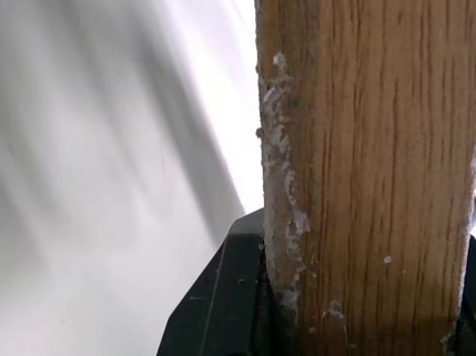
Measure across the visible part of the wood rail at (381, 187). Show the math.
Real size: about 2.8 cm
Edges: (264, 187), (473, 187)
Apparent size = 473 - 264 = 209 px
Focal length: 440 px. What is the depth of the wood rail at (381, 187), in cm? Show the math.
Depth = focal length * real size / apparent size = 440 * 2.8 / 209 = 5.9 cm
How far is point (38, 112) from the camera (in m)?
0.17
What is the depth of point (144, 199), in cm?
22.0
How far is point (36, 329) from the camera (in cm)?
14.0
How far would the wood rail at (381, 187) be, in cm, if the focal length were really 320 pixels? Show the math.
Depth = focal length * real size / apparent size = 320 * 2.8 / 209 = 4.3 cm
